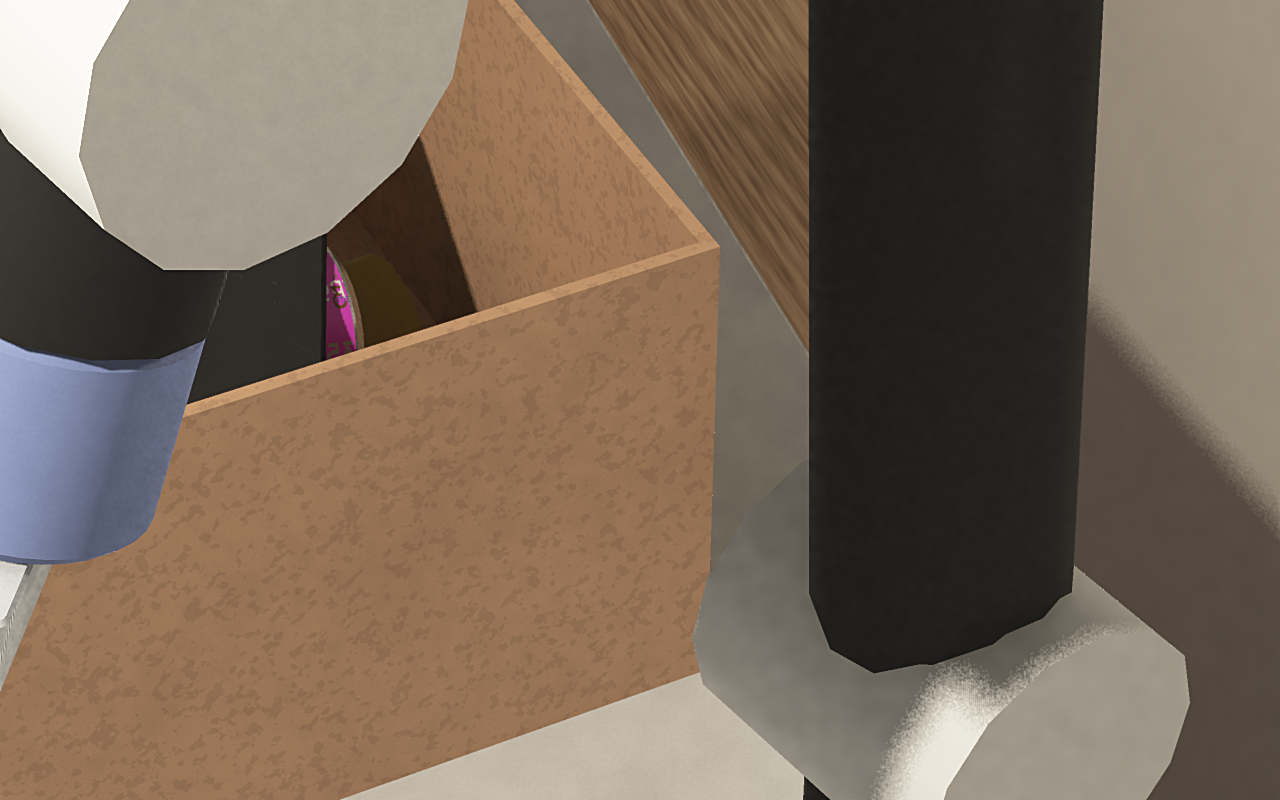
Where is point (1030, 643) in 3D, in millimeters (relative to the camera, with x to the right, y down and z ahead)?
(94, 59, 1130)

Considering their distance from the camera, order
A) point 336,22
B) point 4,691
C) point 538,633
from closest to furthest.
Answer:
point 336,22, point 4,691, point 538,633

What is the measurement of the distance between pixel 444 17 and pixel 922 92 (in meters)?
0.174

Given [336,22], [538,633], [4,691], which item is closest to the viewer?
[336,22]

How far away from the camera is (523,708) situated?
56.39 inches

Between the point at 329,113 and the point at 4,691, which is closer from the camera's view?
the point at 329,113

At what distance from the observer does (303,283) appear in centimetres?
141.5

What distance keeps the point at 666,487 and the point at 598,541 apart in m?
0.026

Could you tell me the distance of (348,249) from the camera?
1.613 meters

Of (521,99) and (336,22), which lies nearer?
(336,22)

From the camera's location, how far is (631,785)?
4.671 feet

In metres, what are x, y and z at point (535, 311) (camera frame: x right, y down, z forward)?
(-0.030, -0.025, 1.331)

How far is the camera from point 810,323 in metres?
1.098

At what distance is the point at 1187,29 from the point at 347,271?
0.467 meters

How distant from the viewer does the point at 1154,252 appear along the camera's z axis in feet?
6.318

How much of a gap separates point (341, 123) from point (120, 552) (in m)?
0.459

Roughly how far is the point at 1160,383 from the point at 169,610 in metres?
0.713

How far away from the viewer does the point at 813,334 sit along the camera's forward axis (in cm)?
109.7

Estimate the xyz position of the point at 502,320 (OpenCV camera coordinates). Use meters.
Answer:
(-0.039, -0.023, 1.327)

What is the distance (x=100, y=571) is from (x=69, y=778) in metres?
0.077

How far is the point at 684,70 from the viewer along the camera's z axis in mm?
2734

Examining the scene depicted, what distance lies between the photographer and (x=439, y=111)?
1518 millimetres

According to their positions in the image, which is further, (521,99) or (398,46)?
(521,99)
